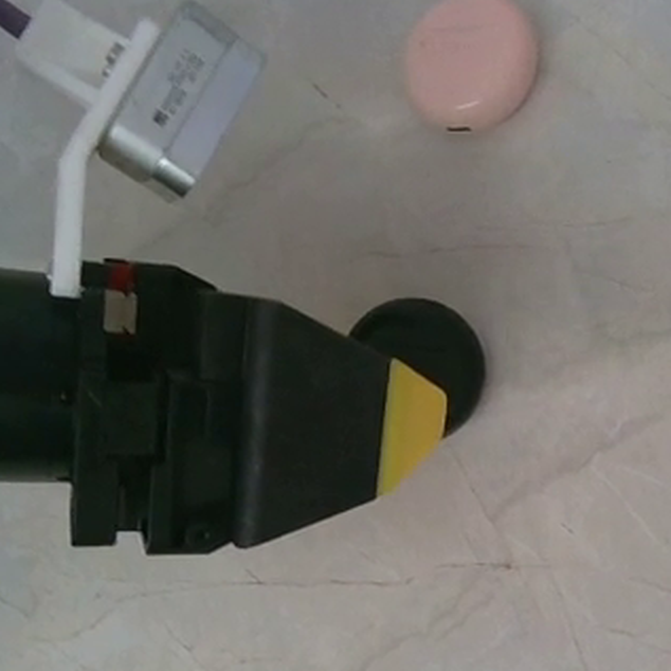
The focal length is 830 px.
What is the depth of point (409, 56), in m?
0.295
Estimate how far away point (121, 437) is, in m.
0.185
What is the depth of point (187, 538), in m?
0.190
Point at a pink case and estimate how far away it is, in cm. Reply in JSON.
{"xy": [468, 56], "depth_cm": 28.5}
